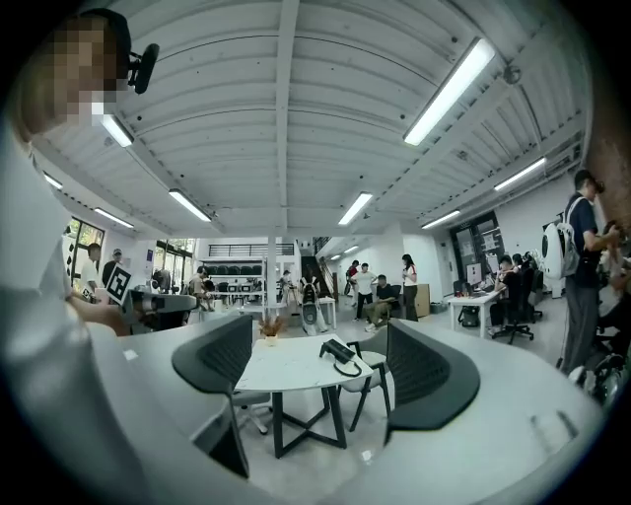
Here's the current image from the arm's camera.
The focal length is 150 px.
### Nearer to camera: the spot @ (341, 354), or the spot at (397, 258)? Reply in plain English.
Comparing the spot @ (341, 354) and the spot at (397, 258), the smaller distance from the camera belongs to the spot @ (341, 354).

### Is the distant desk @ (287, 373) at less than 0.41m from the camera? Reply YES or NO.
NO

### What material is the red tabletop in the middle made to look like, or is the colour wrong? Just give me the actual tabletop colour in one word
White

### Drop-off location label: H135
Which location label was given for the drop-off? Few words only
Label H135

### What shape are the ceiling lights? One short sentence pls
They are long, narrow rectangles.

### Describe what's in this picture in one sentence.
A fisheye view of a busy, bright workspace with a small table and dark-backed chairs in front, and people standing and sitting around desks further back.

